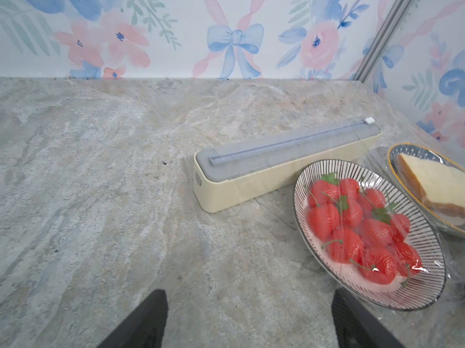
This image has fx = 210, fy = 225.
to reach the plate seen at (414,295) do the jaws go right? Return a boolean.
True

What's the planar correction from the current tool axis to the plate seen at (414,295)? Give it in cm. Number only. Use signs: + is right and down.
[17.8, 12.7]

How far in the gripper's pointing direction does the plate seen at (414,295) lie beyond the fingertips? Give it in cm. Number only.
9.0

